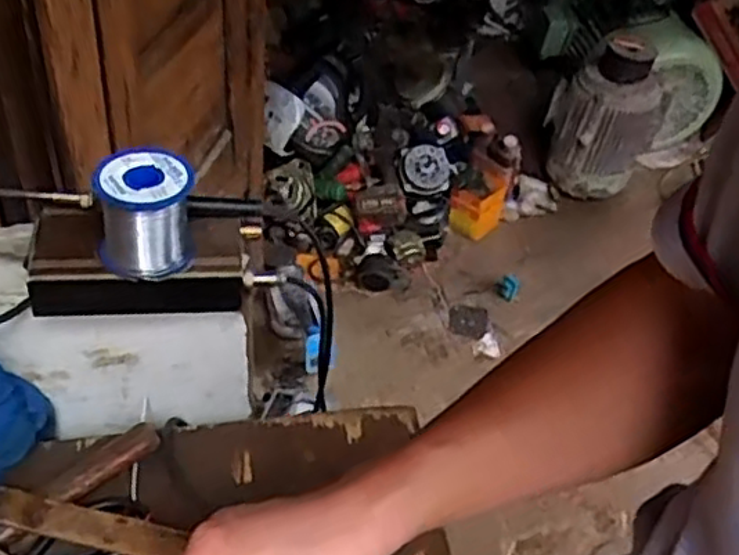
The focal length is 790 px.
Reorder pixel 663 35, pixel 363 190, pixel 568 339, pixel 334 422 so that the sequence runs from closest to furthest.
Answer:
pixel 568 339 → pixel 334 422 → pixel 663 35 → pixel 363 190

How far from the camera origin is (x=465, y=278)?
5.265ft

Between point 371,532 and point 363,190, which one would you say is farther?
point 363,190

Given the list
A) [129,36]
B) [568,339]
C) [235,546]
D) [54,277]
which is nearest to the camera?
[235,546]

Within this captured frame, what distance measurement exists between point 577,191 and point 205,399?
121.8cm

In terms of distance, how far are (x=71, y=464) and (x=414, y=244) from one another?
1.101 m

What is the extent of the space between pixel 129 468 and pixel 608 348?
351 millimetres

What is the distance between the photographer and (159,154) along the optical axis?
1.685 feet

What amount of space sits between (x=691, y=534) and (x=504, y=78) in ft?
5.104

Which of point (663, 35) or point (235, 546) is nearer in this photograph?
point (235, 546)

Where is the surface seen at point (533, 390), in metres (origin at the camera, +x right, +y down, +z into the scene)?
(0.085, 0.059, 0.420)

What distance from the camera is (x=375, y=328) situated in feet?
5.118

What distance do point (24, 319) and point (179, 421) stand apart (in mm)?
142

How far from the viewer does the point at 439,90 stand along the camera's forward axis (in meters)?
1.573

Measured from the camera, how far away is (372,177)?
1611mm

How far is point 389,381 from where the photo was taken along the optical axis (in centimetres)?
150.7

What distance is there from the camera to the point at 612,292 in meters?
0.438

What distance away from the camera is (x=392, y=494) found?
0.392m

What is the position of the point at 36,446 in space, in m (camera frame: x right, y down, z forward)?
(-0.249, 0.126, 0.579)

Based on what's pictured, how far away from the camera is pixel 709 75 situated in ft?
5.099

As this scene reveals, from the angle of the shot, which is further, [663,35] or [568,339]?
[663,35]

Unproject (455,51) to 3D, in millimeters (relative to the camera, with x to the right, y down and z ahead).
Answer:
(177, -464, 1627)

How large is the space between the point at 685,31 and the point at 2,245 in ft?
4.331
